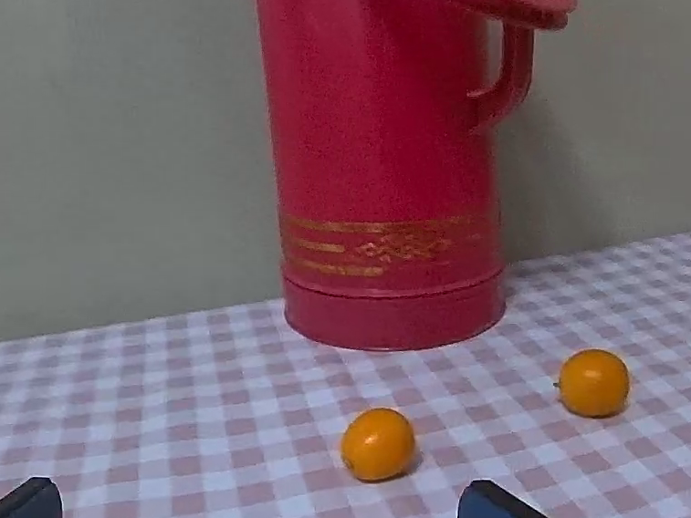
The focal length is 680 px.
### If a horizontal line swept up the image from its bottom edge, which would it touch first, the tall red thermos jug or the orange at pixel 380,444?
the orange

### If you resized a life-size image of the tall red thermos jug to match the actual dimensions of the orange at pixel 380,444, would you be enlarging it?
no

